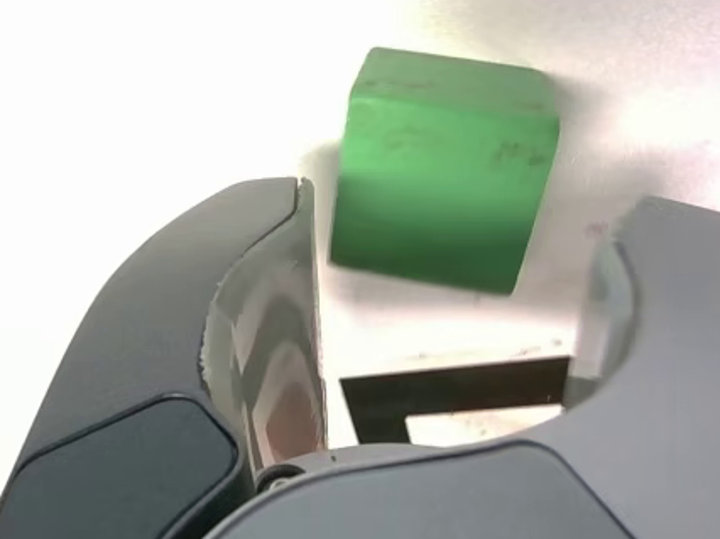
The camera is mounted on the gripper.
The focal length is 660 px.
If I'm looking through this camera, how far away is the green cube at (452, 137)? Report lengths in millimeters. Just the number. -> 126
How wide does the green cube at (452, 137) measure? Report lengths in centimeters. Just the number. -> 4.0
